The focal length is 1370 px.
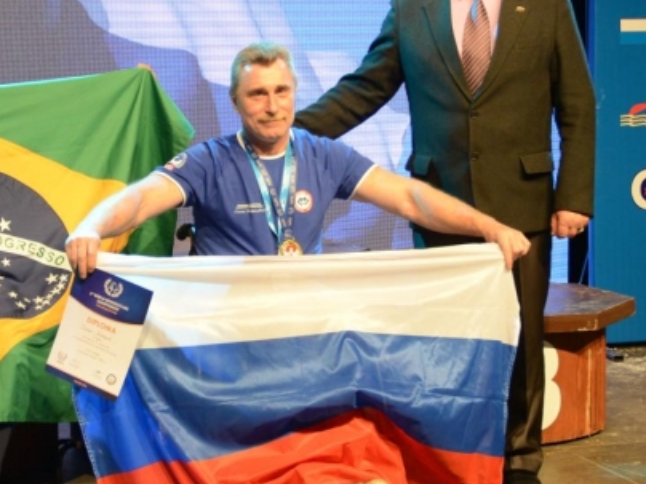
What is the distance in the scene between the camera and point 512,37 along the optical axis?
12.1 feet

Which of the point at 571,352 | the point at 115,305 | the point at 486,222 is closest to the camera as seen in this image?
the point at 115,305

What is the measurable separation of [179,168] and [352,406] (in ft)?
2.36

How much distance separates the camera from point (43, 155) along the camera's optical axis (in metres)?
3.60

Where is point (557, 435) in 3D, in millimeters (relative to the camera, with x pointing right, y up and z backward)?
(708, -587, -4267)

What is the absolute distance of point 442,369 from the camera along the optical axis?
3347 mm

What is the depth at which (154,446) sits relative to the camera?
10.3 ft

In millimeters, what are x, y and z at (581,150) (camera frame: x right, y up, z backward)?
(697, 249, -3779)

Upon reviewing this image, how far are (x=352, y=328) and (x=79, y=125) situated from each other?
972mm

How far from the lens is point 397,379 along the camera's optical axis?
10.8 feet

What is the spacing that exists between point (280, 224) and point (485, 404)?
664 millimetres

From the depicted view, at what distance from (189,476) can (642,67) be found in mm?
3185

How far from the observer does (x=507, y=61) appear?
3.69m

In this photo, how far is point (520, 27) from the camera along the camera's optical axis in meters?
3.70

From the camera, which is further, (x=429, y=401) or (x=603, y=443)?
(x=603, y=443)

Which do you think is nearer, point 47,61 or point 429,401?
point 429,401

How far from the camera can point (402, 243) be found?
5687 millimetres

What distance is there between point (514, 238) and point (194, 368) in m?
0.88

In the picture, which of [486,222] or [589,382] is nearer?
[486,222]

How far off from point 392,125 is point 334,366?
247cm

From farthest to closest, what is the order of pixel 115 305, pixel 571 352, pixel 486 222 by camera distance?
1. pixel 571 352
2. pixel 486 222
3. pixel 115 305

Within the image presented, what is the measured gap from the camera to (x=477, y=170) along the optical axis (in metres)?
3.71

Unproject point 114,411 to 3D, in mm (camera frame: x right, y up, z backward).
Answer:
(-481, -391, -3140)
